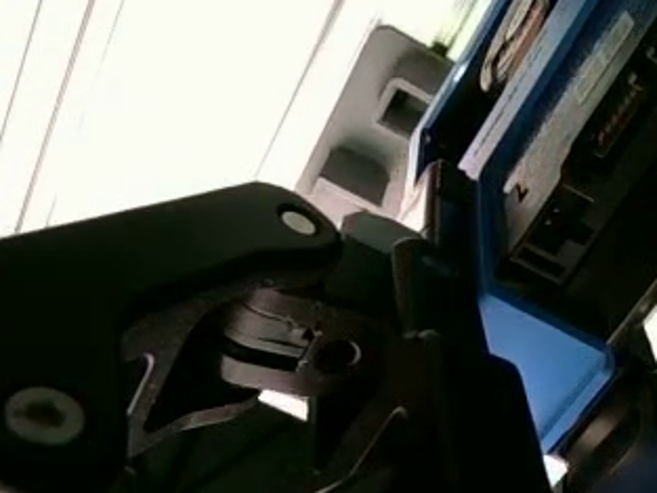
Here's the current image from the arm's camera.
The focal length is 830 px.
How far away does pixel (74, 61) sit from the point where this was shot?
=> 50.4 cm
I want the one farther from the camera, pixel (99, 194) or pixel (639, 382).
=> pixel (99, 194)
From the camera, how far is pixel (135, 311)?
=> 8.8 cm
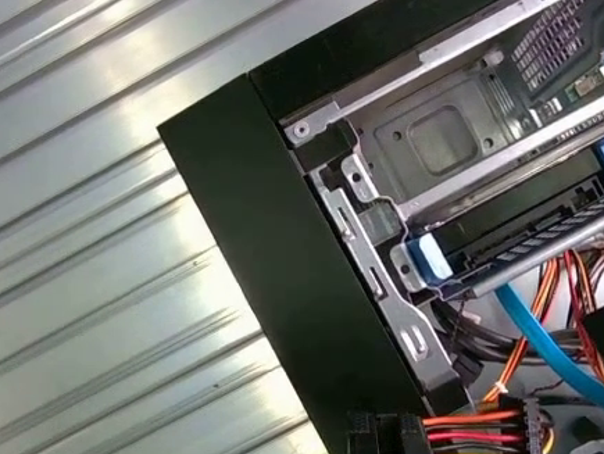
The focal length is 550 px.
How far away does pixel (414, 446) sit from the point where this was shot?
=> 12.6 cm
I want the one farther from the camera, pixel (252, 64) or pixel (274, 110).
=> pixel (252, 64)
From the camera, how far is pixel (79, 174)?
=> 37.6 cm
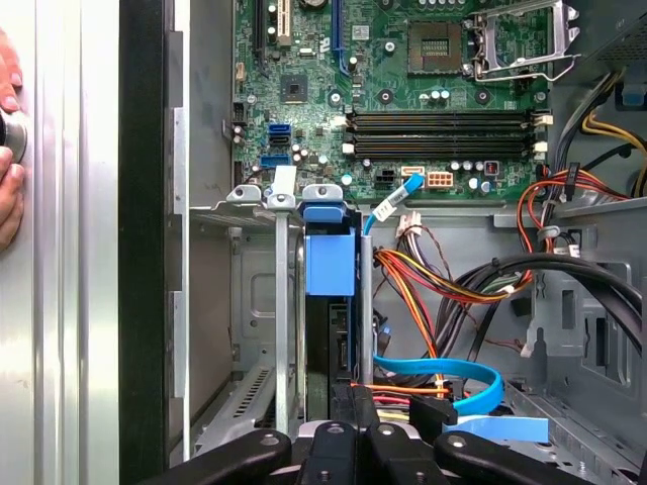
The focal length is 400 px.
How far away does pixel (43, 449) sit from the point where this was shot?
=> 34.2 cm
I want the one farther from the camera, pixel (125, 27) or pixel (215, 130).
=> pixel (215, 130)
From the camera, how far is pixel (547, 269)?
=> 24.6 cm
